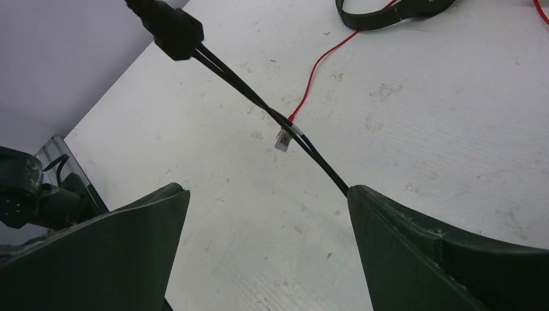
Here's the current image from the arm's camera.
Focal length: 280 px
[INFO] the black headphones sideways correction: 6.6 inches to the right
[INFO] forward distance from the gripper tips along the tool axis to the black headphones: 11.3 inches
